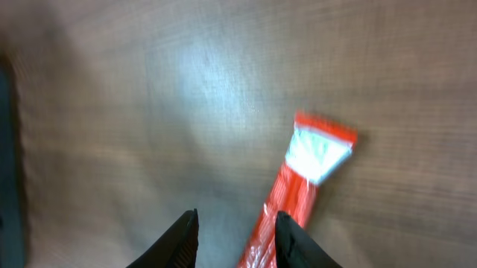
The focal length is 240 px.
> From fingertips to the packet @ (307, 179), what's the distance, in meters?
0.062
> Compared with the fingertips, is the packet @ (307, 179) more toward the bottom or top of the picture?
top
